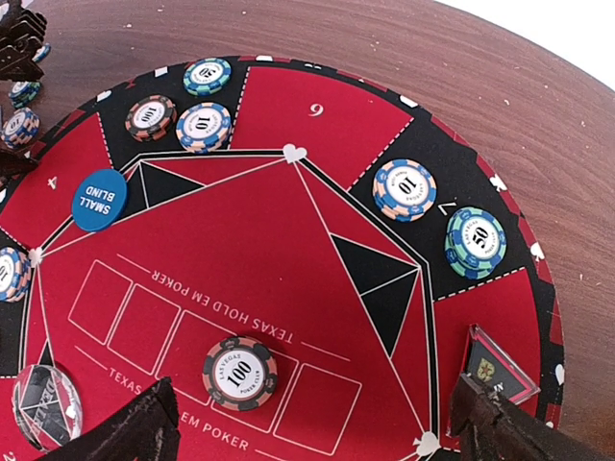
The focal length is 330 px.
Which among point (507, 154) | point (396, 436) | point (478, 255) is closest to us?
point (396, 436)

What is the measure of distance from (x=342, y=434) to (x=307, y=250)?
0.109 m

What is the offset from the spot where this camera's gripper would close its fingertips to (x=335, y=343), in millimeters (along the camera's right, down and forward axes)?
(11, 10, 81)

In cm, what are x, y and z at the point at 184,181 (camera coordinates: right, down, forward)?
(-8.6, -3.1, 20.7)

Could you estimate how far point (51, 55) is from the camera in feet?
0.888

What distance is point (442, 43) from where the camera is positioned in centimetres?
28.4

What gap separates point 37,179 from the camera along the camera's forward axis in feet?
0.669

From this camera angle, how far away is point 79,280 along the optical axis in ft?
0.580

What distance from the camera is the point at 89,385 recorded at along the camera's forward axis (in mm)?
153

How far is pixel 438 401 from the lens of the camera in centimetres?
16.1

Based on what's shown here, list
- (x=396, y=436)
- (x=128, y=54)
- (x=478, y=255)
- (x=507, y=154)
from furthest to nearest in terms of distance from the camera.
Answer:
(x=128, y=54) → (x=507, y=154) → (x=478, y=255) → (x=396, y=436)

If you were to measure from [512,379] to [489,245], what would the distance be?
8.7 centimetres

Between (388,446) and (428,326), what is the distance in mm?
74

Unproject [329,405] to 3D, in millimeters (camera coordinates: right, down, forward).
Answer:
(9, 97, 160)

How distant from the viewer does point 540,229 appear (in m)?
0.209

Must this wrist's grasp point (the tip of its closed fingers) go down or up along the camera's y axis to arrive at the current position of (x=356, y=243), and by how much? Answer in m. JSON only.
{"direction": "up", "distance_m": 0.045}

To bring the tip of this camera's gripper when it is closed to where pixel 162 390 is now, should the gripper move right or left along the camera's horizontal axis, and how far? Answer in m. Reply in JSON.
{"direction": "left", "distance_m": 0.047}

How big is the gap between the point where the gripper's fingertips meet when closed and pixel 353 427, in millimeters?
86

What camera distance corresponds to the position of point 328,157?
0.715 ft

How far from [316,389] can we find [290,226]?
0.097 metres

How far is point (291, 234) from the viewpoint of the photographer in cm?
19.6

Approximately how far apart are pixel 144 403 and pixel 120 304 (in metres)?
0.124

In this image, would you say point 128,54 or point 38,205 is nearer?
point 38,205

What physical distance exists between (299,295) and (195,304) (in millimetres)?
61

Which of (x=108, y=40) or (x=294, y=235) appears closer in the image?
(x=294, y=235)

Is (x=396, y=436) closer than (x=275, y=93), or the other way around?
(x=396, y=436)

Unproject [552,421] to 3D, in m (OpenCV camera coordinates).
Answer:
(0.163, 0.132, 0.153)
